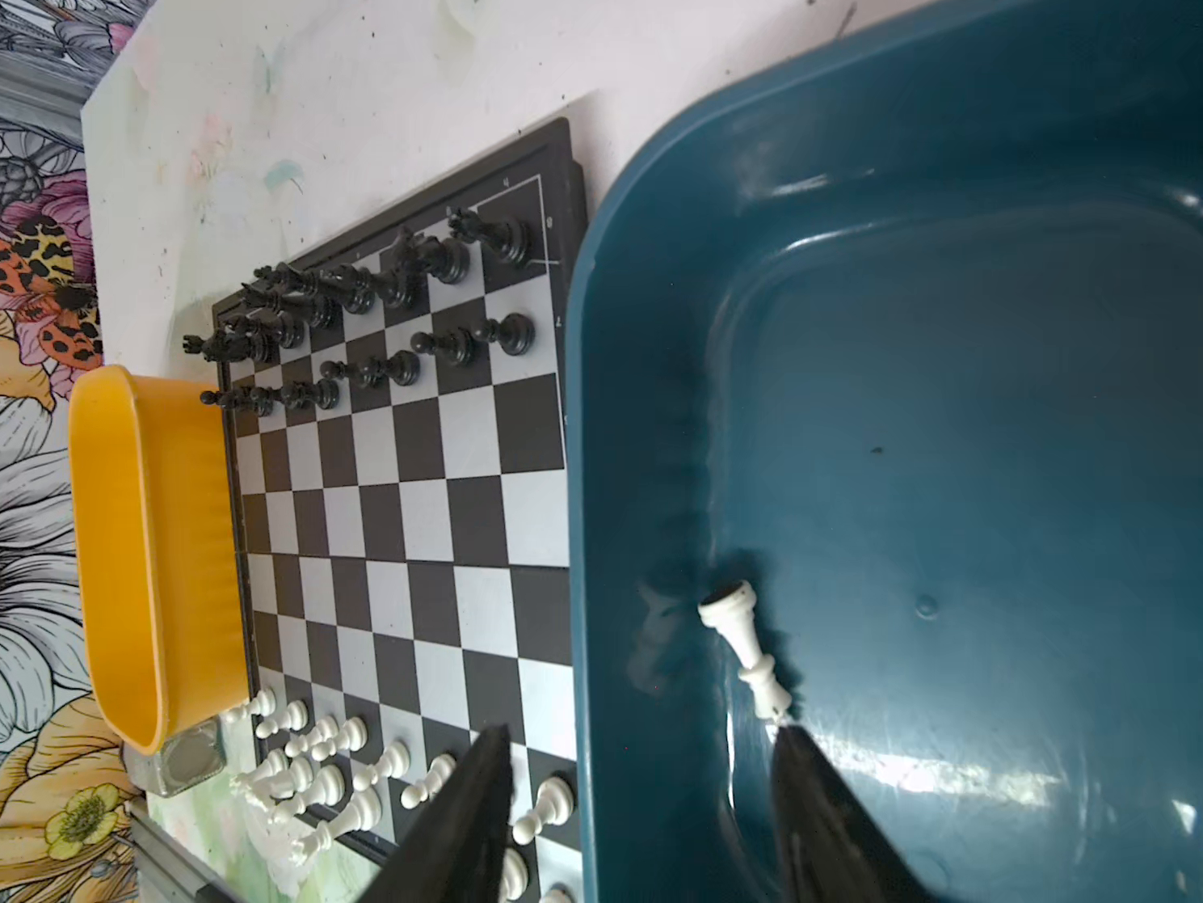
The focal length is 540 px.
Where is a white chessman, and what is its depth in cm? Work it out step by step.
Position in the image: (555, 796)
Opposite edges: (525, 844), (566, 784)
Size in the image = sqrt((566 - 525)^2 + (844 - 784)^2) = 73 px
Real size: about 2.8 cm
Depth = focal length * real size / size in the image = 540 * 2.8 / 73 = 20.7 cm
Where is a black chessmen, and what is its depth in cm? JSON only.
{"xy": [502, 238], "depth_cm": 20.6}
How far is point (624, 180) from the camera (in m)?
0.135
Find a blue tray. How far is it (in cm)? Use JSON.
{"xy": [1003, 298], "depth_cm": 14.6}
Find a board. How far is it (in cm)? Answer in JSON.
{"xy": [399, 493], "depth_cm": 26.9}
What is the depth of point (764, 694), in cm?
17.9
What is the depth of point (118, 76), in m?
0.504
